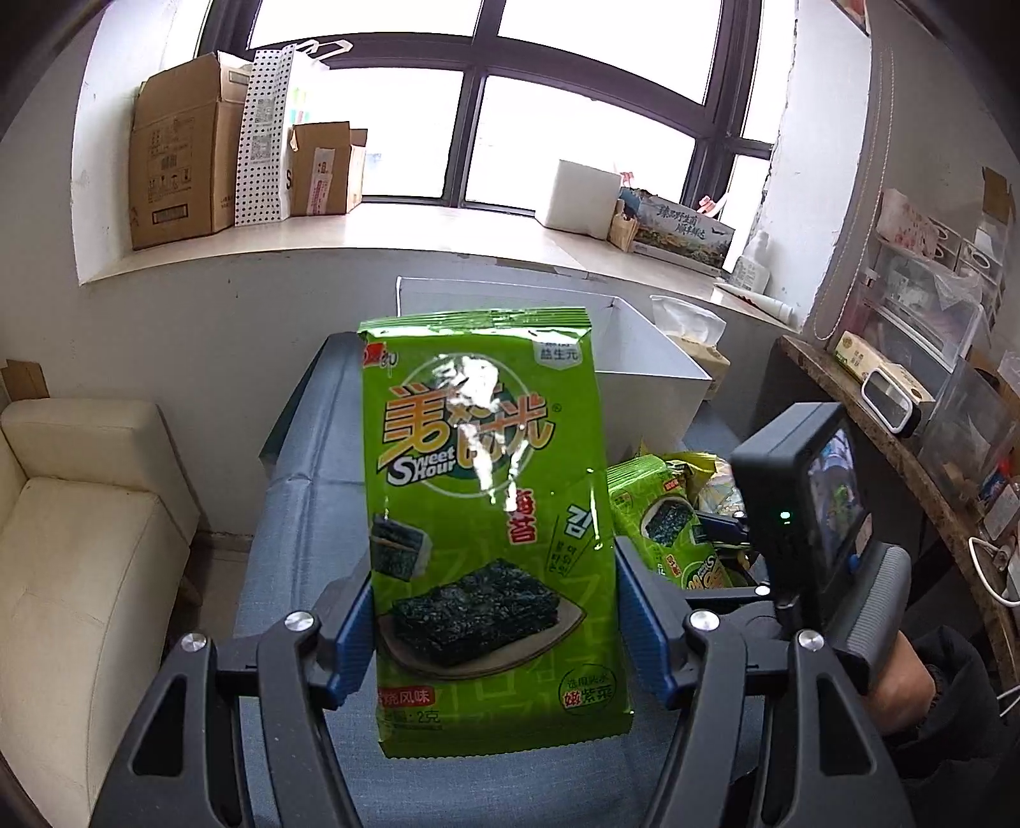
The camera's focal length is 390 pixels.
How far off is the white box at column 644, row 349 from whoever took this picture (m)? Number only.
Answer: 0.44
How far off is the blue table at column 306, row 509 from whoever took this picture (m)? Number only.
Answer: 0.29
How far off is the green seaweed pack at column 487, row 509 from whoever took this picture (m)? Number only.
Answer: 0.10
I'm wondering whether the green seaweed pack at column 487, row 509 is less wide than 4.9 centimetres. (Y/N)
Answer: N
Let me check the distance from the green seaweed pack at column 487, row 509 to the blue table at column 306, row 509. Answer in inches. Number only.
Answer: 10
